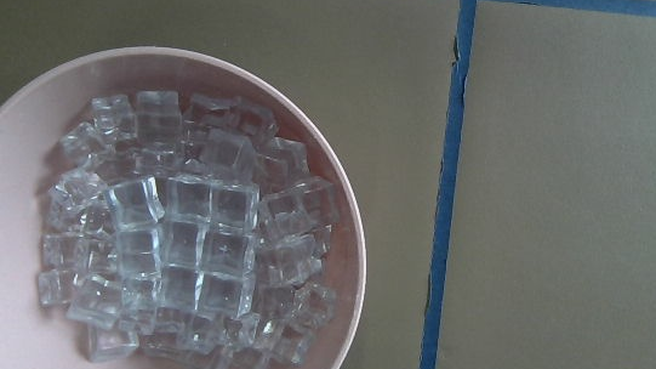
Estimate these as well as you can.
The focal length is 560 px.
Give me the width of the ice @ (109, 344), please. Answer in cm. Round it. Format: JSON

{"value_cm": 3}

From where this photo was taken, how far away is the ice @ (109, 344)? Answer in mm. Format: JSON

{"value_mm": 317}

